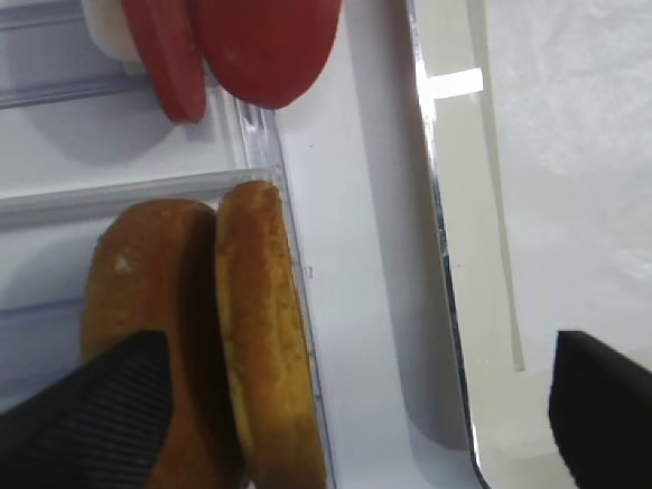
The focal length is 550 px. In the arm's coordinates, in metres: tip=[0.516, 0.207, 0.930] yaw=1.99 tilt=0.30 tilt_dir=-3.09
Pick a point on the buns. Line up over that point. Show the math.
Buns: pixel (263, 359)
Spot straight below the gripper: (331, 284)
Gap right in the picture ≈ -0.023 m
Gap up in the picture ≈ 0.003 m
Picture right, in the arm's axes = (cos(yaw), sin(yaw)) = (cos(1.99), sin(1.99)) = (-0.407, 0.913)
Picture up, in the arm's axes = (-sin(yaw), cos(yaw)) = (-0.913, -0.407)
Move = gap right · picture right + gap up · picture up = -0.023 · (-0.407, 0.913) + 0.003 · (-0.913, -0.407) = (0.007, -0.022) m
Goal = tip + move = (0.516, 0.207) + (0.007, -0.022) = (0.523, 0.185) m
Length of the move = √(0.007² + (-0.022)²) = 0.023 m
Already lined up (within 0.02 m)? 0.023 ≥ 0.02, so no
